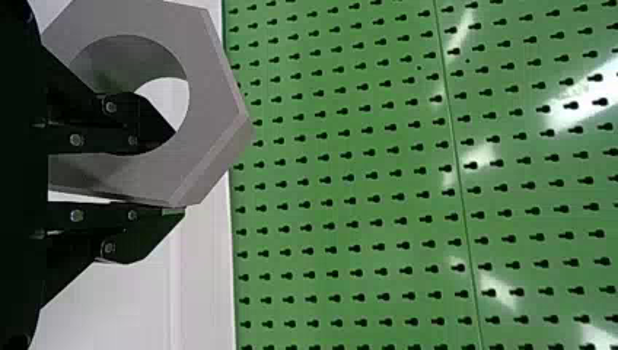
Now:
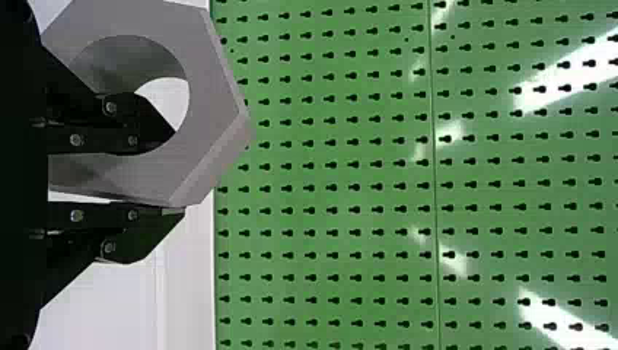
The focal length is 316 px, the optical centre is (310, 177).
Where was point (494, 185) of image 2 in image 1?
[532, 213]
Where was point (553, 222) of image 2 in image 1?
[608, 251]
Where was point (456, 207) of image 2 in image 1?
[492, 239]
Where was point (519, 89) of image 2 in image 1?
[548, 107]
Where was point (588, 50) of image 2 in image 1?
out of view
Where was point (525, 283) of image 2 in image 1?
[585, 325]
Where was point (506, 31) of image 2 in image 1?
[524, 49]
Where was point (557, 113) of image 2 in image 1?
[595, 129]
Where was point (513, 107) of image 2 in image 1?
[543, 126]
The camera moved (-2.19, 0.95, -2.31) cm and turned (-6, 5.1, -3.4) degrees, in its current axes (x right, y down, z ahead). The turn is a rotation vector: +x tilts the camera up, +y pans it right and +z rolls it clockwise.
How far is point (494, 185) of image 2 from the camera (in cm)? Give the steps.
In image 1: (532, 213)
Lens distortion: small
Corrected for the turn = (532, 213) rotated by (6, -5.1, 3.4) degrees = (489, 190)
Disparity in x = 489 - 494 = -5 px, too small to triangulate
Estimated depth ≈ 66.7 cm
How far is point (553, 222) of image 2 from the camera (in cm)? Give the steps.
In image 1: (608, 251)
Lens distortion: small
Corrected for the turn = (608, 251) rotated by (6, -5.1, 3.4) degrees = (550, 228)
Disparity in y = 228 - 222 = 6 px, too small to triangulate
Estimated depth ≈ 64.2 cm
